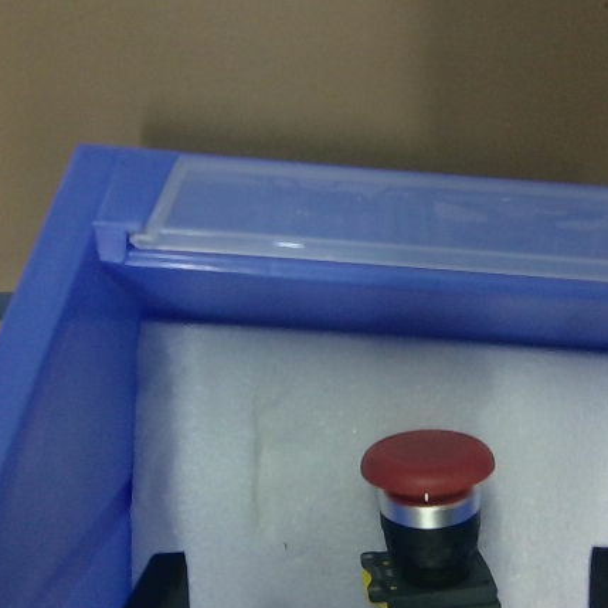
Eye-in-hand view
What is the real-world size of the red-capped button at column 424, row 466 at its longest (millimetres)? 37
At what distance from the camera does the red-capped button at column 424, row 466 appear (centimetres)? 18.0
